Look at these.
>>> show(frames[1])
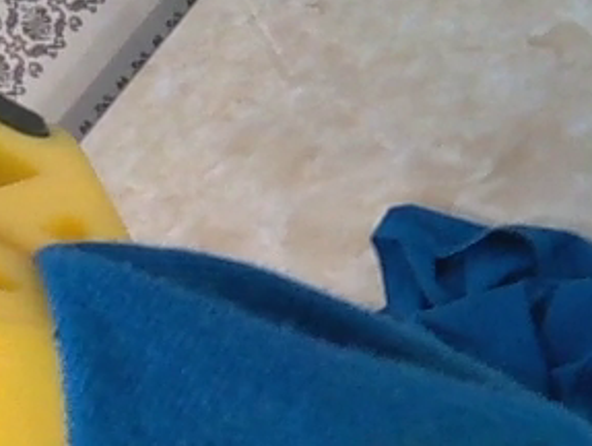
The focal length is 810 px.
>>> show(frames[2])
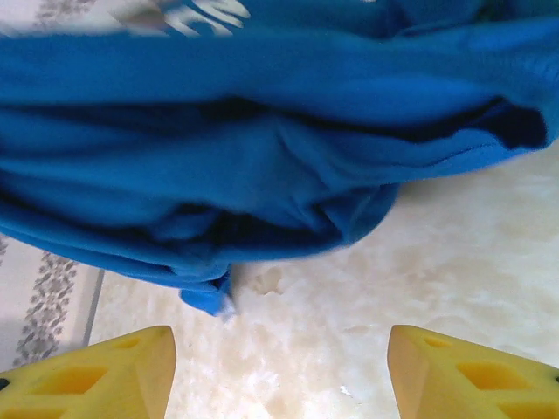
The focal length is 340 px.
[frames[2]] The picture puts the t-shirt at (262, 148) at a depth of 15.2cm.
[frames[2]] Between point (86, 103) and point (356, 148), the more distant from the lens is point (356, 148).
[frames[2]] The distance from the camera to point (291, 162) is 16.0cm.
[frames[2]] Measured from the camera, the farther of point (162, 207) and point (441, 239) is point (441, 239).
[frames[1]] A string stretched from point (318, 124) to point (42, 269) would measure 53.1cm.
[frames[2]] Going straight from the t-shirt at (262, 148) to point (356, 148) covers 4.8cm.
